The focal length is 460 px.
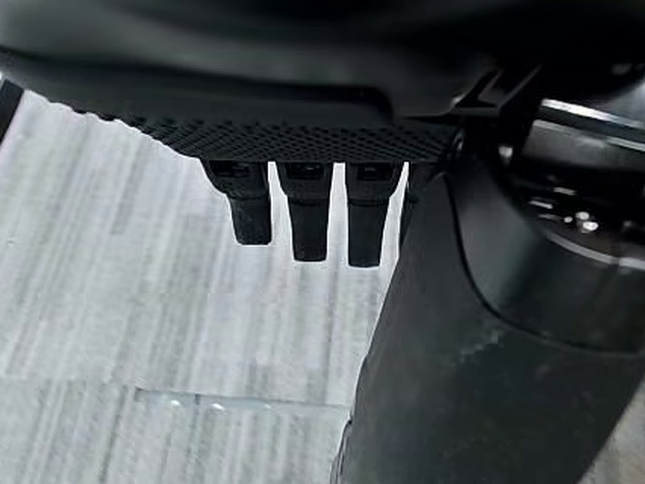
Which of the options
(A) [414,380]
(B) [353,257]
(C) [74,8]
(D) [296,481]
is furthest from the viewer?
(D) [296,481]

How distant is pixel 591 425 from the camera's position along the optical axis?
0.061 metres

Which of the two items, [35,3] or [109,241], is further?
[109,241]

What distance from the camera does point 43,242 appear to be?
691 mm

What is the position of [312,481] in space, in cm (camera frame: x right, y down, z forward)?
(-1.1, 26.2, 50.7)

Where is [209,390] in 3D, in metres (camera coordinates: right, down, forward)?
(-0.136, 0.180, 0.567)

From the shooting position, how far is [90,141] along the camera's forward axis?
2.480 ft

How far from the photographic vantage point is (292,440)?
52.8 centimetres

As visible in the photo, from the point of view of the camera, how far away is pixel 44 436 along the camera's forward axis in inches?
22.70

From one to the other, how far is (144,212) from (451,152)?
682 mm

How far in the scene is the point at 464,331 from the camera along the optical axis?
62 mm

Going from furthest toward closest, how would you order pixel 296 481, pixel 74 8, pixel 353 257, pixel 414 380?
pixel 296 481 → pixel 353 257 → pixel 414 380 → pixel 74 8

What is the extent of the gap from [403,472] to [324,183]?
8.0cm

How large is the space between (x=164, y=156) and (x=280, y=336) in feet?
1.133

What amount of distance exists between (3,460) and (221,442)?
26.5 centimetres

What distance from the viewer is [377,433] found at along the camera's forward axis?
0.082 meters

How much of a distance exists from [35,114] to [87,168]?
6.41 inches

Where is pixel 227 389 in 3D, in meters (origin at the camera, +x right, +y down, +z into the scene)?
(-0.114, 0.178, 0.564)

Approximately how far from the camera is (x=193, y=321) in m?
0.607

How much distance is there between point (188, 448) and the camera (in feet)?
1.784

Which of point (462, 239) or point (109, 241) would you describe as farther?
point (109, 241)

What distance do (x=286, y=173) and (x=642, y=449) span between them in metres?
0.532

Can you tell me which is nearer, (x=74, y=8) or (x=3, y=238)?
(x=74, y=8)
